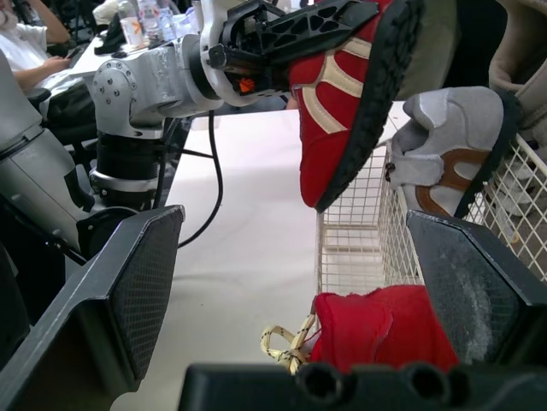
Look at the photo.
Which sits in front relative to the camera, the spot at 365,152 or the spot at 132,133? the spot at 365,152
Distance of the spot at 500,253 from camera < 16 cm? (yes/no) yes
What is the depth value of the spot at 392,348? 13.0 cm
